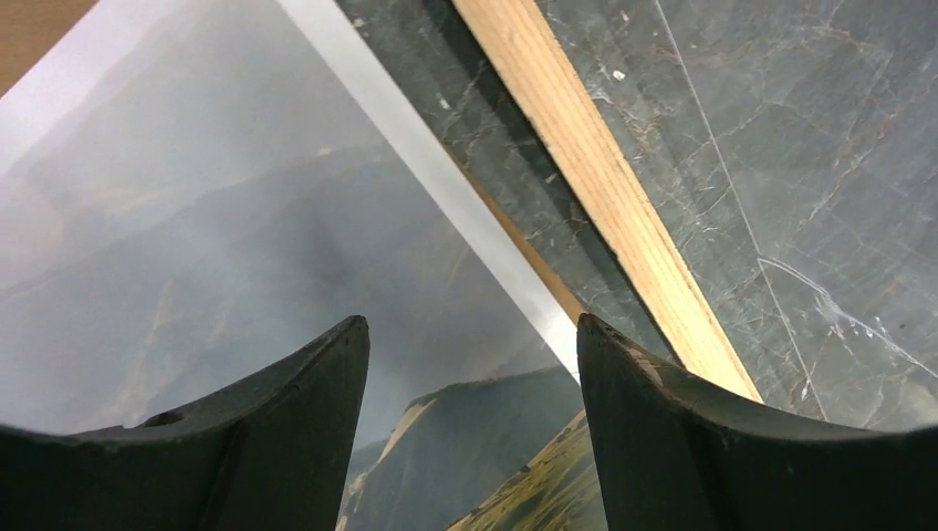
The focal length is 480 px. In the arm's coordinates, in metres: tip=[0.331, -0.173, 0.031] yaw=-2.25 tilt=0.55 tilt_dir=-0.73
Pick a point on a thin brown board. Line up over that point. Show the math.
Thin brown board: at (506, 22)
Going straight down, the gripper lands at: (468, 303)
Error right in the picture ≈ 0.010 m
Error up in the picture ≈ 0.085 m
Picture right, in the arm's axes = (cos(yaw), sin(yaw)) = (cos(-2.25), sin(-2.25)) = (-0.628, -0.778)
Picture up, in the arm's axes = (-sin(yaw), cos(yaw)) = (0.778, -0.628)
Move = error right · picture right + error up · picture up = 0.010 · (-0.628, -0.778) + 0.085 · (0.778, -0.628) = (0.060, -0.061) m
Goal = tip + move = (0.331, -0.173) + (0.060, -0.061) = (0.391, -0.234) m
Distance to move = √(0.060² + (-0.061)²) = 0.086 m
Lined up already (within 0.02 m)? 0.086 ≥ 0.02, so no
